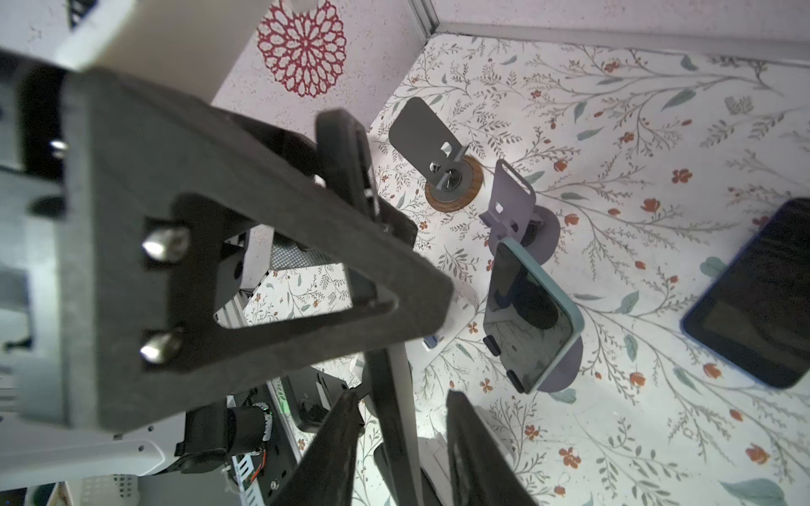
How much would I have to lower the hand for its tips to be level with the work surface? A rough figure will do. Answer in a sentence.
The tool tip's height over the work surface is 27 centimeters.
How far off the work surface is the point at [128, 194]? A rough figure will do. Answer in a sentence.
Relative to the work surface, the height of the point at [128, 194] is 35 centimeters.
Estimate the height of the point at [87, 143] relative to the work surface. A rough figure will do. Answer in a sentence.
The point at [87, 143] is 36 centimeters above the work surface.
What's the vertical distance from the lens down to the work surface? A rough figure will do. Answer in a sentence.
The camera is 36 centimeters above the work surface.
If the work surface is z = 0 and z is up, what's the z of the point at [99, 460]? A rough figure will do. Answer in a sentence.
Measured up from the work surface, the point at [99, 460] is at 23 centimeters.
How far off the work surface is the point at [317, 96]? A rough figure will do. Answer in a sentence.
The point at [317, 96] is 9 centimeters above the work surface.
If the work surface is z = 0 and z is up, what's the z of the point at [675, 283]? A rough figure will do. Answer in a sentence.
Measured up from the work surface, the point at [675, 283] is at 0 centimeters.
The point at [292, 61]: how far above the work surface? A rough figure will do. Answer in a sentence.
The point at [292, 61] is 16 centimeters above the work surface.
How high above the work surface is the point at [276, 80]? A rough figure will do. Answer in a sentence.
Relative to the work surface, the height of the point at [276, 80] is 17 centimeters.
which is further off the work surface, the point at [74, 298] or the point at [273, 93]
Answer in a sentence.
Of the point at [74, 298] and the point at [273, 93], the point at [74, 298] is higher.
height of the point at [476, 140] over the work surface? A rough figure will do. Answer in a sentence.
Relative to the work surface, the height of the point at [476, 140] is 0 centimeters.
